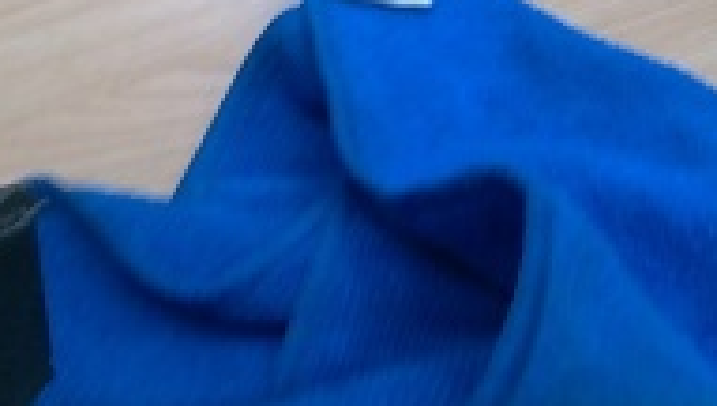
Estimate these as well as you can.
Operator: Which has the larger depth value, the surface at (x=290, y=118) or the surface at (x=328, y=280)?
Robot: surface at (x=290, y=118)
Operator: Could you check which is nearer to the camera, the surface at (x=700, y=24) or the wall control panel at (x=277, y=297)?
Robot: not in this picture
